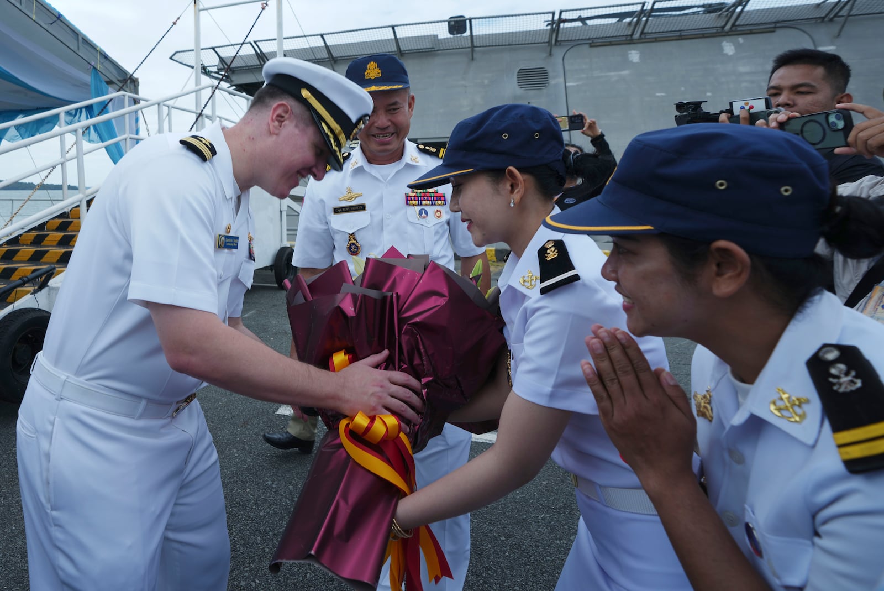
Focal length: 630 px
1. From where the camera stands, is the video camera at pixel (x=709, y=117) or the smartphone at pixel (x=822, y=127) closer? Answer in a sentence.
Of the video camera at pixel (x=709, y=117) and the smartphone at pixel (x=822, y=127), the camera is closer to the smartphone.
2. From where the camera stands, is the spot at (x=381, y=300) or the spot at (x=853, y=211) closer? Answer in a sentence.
Of the spot at (x=381, y=300) and the spot at (x=853, y=211), the camera is closer to the spot at (x=853, y=211).
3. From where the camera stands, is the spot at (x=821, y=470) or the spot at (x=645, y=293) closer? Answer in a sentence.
Of the spot at (x=821, y=470) and the spot at (x=645, y=293), the camera is closer to the spot at (x=821, y=470).
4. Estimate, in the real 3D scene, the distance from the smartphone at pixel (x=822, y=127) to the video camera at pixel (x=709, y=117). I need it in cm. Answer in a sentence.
Between the smartphone at pixel (x=822, y=127) and the video camera at pixel (x=709, y=117), the distance is 34.4 centimeters.
